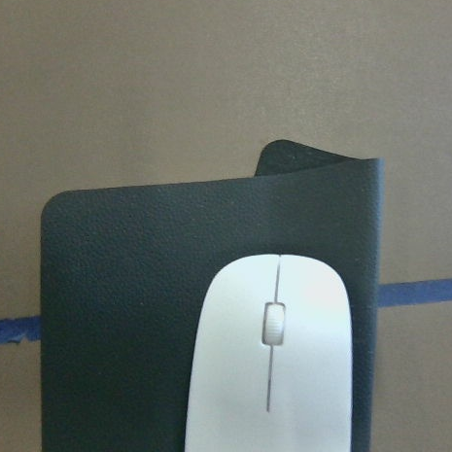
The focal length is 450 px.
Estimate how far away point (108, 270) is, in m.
0.185
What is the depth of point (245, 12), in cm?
22.0
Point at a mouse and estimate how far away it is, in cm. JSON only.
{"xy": [271, 386], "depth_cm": 15.9}
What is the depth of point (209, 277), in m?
0.189
